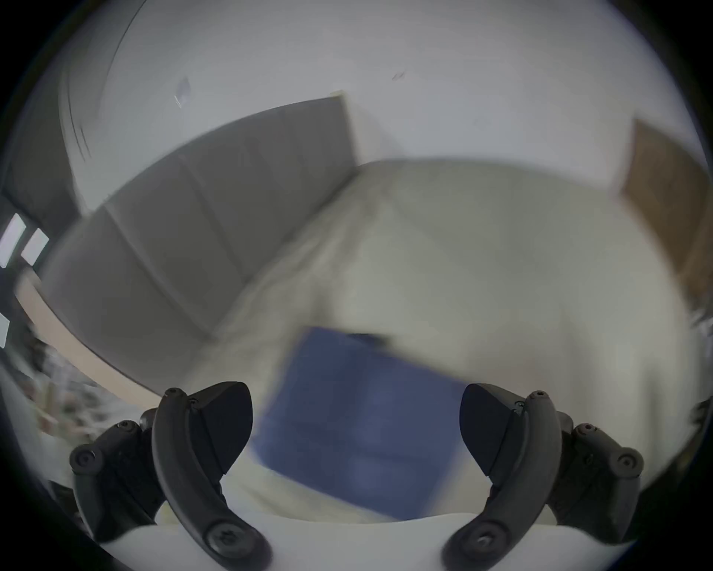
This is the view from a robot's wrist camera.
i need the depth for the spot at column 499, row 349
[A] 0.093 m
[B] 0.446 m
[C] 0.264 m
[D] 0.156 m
C
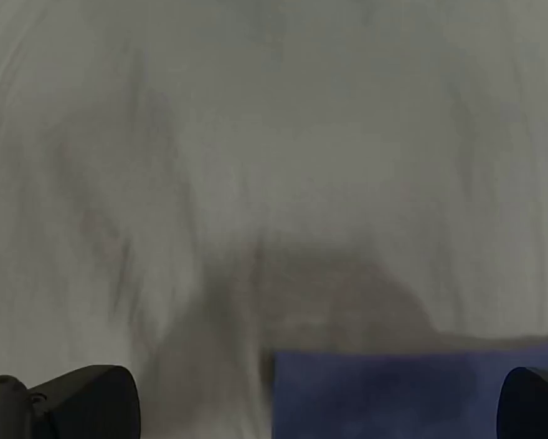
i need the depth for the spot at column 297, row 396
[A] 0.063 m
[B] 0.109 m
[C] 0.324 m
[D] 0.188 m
B
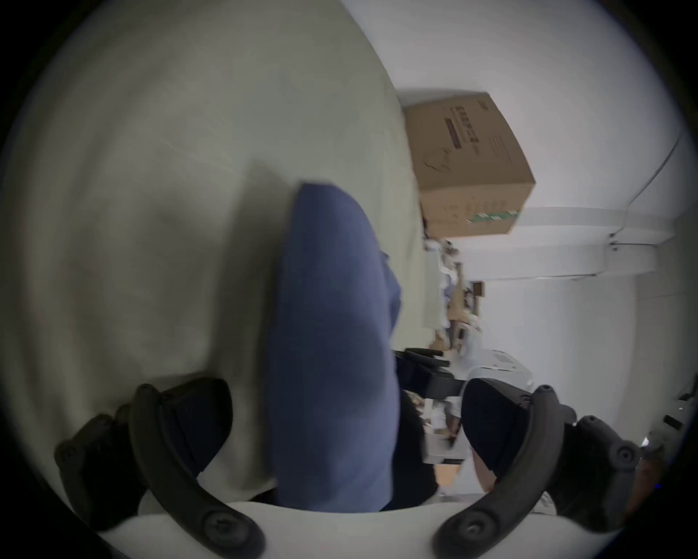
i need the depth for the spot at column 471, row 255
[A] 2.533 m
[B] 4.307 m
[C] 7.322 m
A
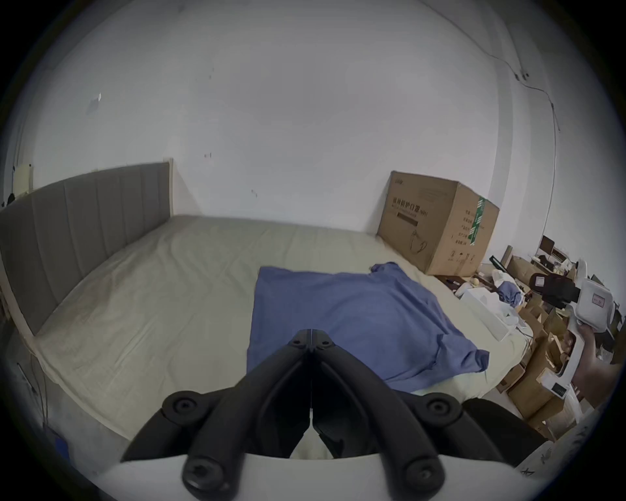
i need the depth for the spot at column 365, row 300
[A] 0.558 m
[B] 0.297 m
A
